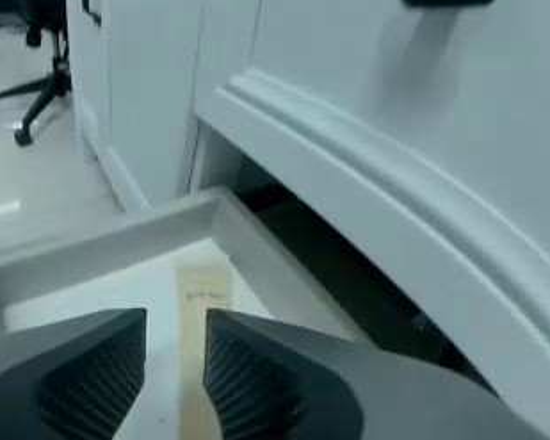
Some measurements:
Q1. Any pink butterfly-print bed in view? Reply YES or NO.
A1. NO.

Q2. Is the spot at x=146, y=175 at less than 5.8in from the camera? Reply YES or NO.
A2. NO.

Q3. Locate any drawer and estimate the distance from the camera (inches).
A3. x=82, y=246, 6in

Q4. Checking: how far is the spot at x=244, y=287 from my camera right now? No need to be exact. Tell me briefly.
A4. Close to 10in.

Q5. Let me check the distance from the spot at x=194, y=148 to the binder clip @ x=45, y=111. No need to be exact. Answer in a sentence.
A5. I don't see the binder clip anywhere in the frame.

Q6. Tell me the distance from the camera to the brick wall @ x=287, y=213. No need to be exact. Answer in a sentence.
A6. I'd need a view that shows the brick wall, and this one doesn't.

